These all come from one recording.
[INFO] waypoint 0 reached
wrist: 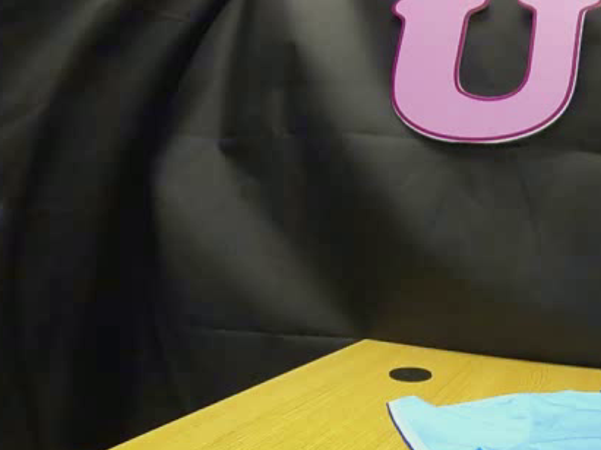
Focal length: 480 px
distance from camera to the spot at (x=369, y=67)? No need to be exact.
It's roughly 71 centimetres from the lens.
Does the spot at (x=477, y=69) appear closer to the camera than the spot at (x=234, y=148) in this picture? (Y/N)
Y
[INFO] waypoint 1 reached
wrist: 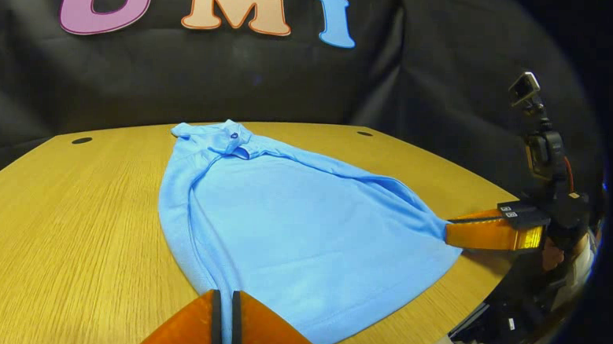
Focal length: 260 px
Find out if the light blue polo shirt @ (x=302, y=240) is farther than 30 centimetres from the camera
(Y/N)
N
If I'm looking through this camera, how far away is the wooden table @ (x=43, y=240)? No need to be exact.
It's 13 centimetres away.
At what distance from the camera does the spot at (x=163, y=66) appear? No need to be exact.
Its depth is about 56 centimetres.
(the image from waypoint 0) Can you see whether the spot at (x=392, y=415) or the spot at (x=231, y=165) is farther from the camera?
The spot at (x=231, y=165) sits farther back.
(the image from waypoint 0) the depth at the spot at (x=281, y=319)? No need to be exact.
The depth is 75 centimetres.
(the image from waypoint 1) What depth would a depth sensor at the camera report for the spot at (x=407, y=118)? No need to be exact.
That's 90 centimetres.
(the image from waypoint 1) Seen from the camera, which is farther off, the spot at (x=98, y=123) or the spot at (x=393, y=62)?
The spot at (x=393, y=62) is the more distant one.
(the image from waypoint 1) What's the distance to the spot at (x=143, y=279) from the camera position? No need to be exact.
It's roughly 14 centimetres from the lens.
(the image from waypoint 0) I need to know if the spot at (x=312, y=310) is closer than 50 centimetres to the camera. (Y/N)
N
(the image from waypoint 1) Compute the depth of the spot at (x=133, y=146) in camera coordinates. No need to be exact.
The depth is 42 centimetres.
